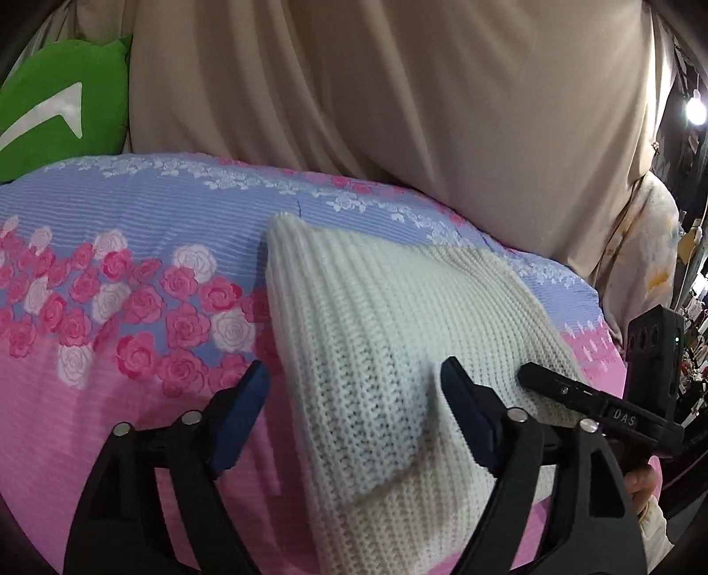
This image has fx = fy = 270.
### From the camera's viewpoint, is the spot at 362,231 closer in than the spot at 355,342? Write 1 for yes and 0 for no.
0

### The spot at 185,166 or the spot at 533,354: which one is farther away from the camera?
The spot at 185,166 is farther.

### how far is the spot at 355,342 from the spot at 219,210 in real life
Estimated: 20.4 cm.

